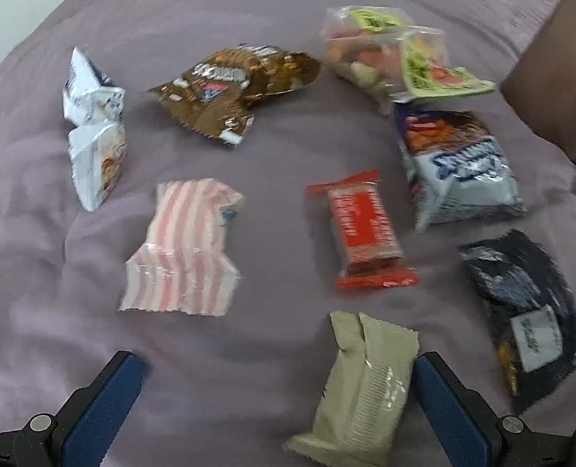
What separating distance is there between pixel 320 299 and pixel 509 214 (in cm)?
13.5

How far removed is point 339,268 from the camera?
0.151 metres

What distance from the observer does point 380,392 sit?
10.4 centimetres

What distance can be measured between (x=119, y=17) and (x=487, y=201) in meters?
0.433

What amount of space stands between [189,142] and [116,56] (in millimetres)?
172

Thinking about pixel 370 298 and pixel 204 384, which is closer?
pixel 204 384

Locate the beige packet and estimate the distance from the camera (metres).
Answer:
(359, 395), 0.103 metres

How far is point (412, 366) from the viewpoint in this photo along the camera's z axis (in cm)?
10.9

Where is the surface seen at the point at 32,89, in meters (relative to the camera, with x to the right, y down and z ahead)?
(-0.264, -0.161, 0.234)

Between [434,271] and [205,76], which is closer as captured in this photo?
[434,271]

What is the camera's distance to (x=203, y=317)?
0.136m

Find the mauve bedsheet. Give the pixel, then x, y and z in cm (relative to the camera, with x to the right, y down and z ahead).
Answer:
[11,233], at (-18.2, -0.5, 15.5)

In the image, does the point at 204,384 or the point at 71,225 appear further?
the point at 71,225

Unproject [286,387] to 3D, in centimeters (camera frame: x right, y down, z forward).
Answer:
(0.0, 6.5, 12.4)

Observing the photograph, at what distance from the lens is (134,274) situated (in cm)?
13.2

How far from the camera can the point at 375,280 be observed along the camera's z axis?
142 millimetres

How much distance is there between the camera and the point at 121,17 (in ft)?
0.973

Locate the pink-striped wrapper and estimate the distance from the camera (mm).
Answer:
[187, 249], 130 mm

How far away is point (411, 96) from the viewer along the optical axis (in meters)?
0.165

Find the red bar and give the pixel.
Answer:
(364, 228)

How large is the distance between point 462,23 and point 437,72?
0.214 meters
